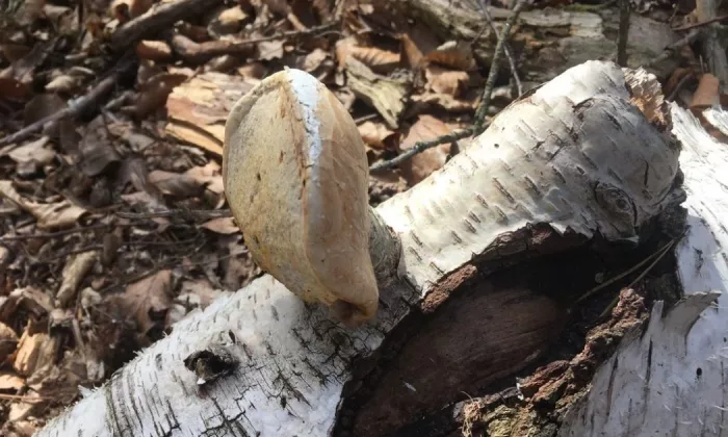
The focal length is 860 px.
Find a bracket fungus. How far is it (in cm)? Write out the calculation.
Pixel: (302, 191)
Endpoints: (266, 79), (345, 323)
Size in the image = √((345 − 266)² + (323 − 79)²) = 256 px
Actual size ≈ 11.0 cm
Distance from the camera = focal length × actual size / size in the image = 860 × 11.0 / 256 = 37.0 cm
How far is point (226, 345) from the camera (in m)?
0.418
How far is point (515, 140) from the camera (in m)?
0.425
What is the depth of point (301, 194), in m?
0.360
